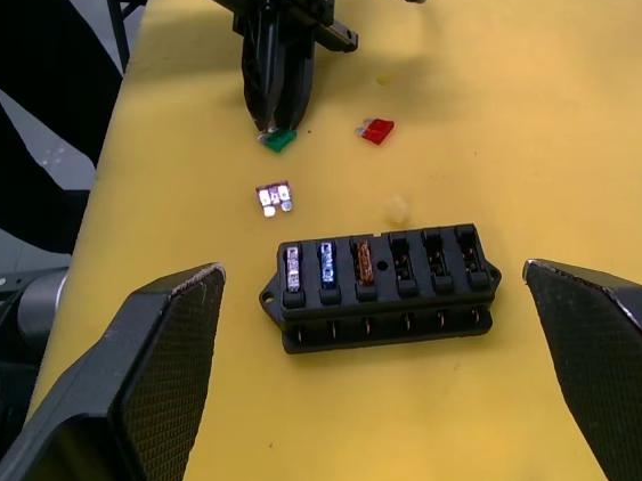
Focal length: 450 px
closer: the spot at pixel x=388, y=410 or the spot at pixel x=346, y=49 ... The spot at pixel x=388, y=410
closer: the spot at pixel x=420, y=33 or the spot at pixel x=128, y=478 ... The spot at pixel x=128, y=478
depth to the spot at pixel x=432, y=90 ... 29 centimeters
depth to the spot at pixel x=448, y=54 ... 31 centimeters
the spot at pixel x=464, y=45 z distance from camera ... 32 centimeters
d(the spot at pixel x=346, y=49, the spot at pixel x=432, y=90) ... 7 centimeters
